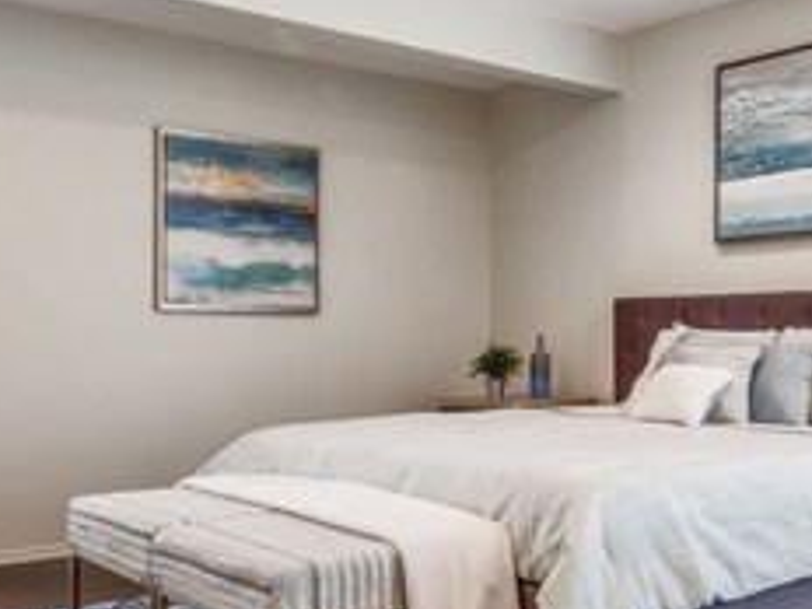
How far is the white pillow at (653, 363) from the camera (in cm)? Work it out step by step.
Edge pixels: (683, 325), (623, 399)
Actual size ≈ 42.9 cm
Size in pixels = √((683 − 623)² + (399 − 325)²) = 95 px
Focal length ≈ 1060 px
Distance = focal length × actual size / size in pixels = 1060 × 42.9 / 95 = 478.7 cm
